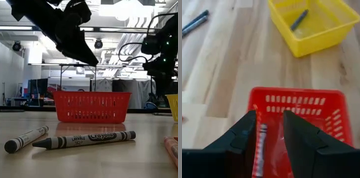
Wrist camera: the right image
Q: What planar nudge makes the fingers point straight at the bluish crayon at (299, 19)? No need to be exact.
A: Right 8 centimeters, up 8 centimeters
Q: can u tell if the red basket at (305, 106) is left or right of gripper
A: Right
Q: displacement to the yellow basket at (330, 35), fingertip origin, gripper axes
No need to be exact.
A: Right 11 centimeters, up 5 centimeters, forward 17 centimeters
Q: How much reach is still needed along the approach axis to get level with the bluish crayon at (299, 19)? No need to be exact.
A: About 27 centimeters
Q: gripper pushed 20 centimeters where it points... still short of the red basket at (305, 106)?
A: No
